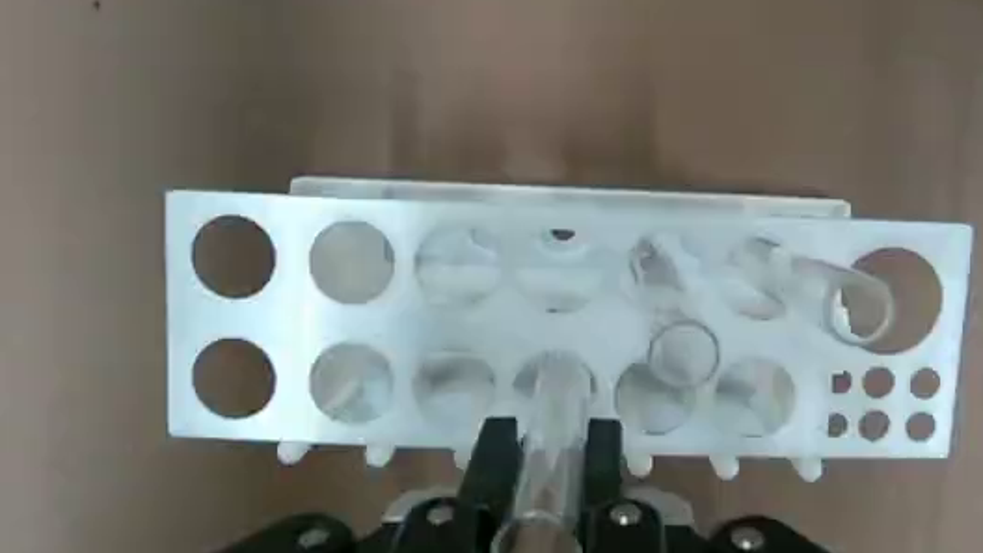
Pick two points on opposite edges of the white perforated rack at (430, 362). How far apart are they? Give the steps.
Physical span ≈ 22.1 cm
Edge pixels: (167, 311), (960, 345)
Span in the image = sqrt((960 - 167)^2 + (345 - 311)^2) = 794 px
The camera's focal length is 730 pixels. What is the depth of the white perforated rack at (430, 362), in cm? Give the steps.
Distance = focal length * physical span / span in the image = 730 * 22.1 / 794 = 20.3 cm
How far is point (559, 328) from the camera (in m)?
0.197
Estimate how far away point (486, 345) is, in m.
0.198
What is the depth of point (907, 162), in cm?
29.4
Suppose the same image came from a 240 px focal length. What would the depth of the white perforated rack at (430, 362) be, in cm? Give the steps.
Distance = focal length * physical span / span in the image = 240 * 22.1 / 794 = 6.7 cm
